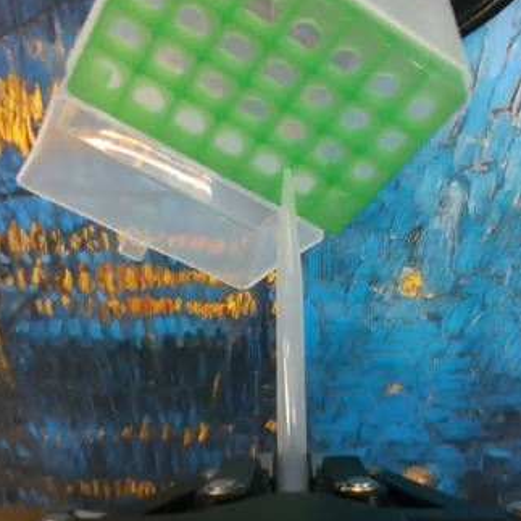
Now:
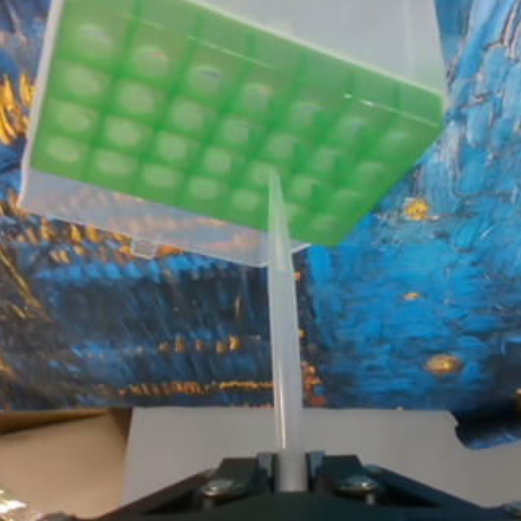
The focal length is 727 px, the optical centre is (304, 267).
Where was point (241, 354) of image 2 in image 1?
[208, 448]
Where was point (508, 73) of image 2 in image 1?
[514, 143]
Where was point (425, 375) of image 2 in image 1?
hidden
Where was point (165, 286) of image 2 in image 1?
[145, 353]
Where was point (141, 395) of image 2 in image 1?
[89, 496]
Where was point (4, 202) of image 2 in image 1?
[3, 236]
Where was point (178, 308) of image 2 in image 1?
[153, 383]
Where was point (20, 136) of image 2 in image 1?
hidden
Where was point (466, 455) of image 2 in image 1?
out of view
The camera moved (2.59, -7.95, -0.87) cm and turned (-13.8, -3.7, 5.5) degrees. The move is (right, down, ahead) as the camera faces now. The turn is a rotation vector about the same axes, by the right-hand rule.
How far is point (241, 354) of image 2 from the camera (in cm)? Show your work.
Same point in image 1: (208, 448)
Lens distortion: small
Without the rotation = (208, 448) rotated by (13.8, 3.7, -5.5) degrees = (267, 275)
Parallax in y = 275 − 354 = -79 px
Pixels from centre = 275 − 267 = 8 px
Depth = (focal length × move down − pixels from centre × move ahead) / parallax = (727 × (-7.95) − 8 × (-0.87)) / (-79) = (-5779.65 − (-6.96)) / (-79) = -5772.69 / (-79) = 73.1 cm
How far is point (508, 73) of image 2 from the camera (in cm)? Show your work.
Same point in image 1: (514, 143)
Lens distortion: small
Without the rotation = (514, 143) rotated by (13.8, 3.7, -5.5) degrees = (562, -78)
Parallax in y = -78 − 73 = -151 px
Pixels from centre = -78 − 267 = -345 px
Depth = (focal length × move down − pixels from centre × move ahead) / parallax = (727 × (-7.95) − (-345) × (-0.87)) / (-151) = (-5779.65 − 300.15) / (-151) = -6079.8 / (-151) = 40.3 cm
